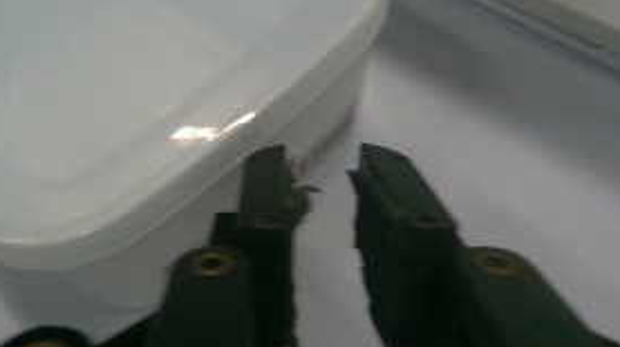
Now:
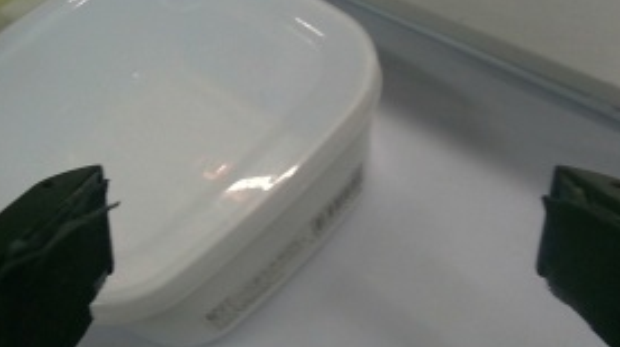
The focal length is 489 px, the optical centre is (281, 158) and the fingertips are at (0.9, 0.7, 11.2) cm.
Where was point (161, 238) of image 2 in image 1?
[102, 169]
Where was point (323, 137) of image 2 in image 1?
[308, 64]
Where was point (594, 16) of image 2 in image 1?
out of view
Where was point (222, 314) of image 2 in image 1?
[178, 270]
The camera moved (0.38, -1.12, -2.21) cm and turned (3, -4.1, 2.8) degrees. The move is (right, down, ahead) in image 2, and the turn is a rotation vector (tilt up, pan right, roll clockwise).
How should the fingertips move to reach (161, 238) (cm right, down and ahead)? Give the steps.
In image 1: (102, 169)
Lens distortion: small
Without the rotation = (102, 169) rotated by (-3, 4.1, -2.8) degrees = (142, 202)
Disparity in y = 202 - 238 = -36 px
Pixels from centre = 202 - 158 = 44 px
Depth = (focal length × move down - pixels from centre × move ahead) / disparity = (489 × (-1.12) - 44 × (-2.21)) / (-36) = (-547.68 - (-97.24)) / (-36) = -450.44 / (-36) = 12.5 cm
Right of the camera = (x - centre x) × depth / focal length = (161 - 281) × 12.5 / 489 = -3.1 cm
Down from the camera = (y - centre y) × depth / focal length = (238 - 158) × 12.5 / 489 = 2.0 cm
From the fingertips = (right, down, depth) - fingertips = (-3.1, 2.0, 12.5) - (0.9, 0.7, 11.2) = (-4.0, 1.3, 1.3) cm
Between the fingers? maybe
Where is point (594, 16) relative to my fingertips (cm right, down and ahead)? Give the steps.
In image 1: out of view, so can't triangulate
Depth ≈ 19.0 cm
Right of the camera ≈ 12.3 cm
Down from the camera ≈ -5.6 cm
From the fingertips = (right, down, depth) - fingertips = (12.3, -5.6, 19.0) - (0.9, 0.7, 11.2) = (11.4, -6.3, 7.8) cm
Between the fingers? no
